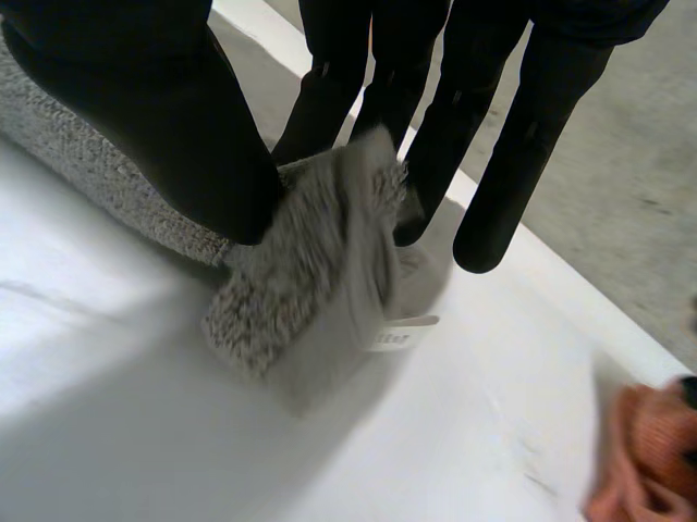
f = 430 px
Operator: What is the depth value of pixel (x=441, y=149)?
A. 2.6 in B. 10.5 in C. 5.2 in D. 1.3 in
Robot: C
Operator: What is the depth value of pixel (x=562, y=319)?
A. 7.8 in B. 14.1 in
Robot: B
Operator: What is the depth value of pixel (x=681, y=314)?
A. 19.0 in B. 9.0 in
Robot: A
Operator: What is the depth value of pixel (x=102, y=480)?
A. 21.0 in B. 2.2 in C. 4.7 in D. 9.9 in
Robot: C
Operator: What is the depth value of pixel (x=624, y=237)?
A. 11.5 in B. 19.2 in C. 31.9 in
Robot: B
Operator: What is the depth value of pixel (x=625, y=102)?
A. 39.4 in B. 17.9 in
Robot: B
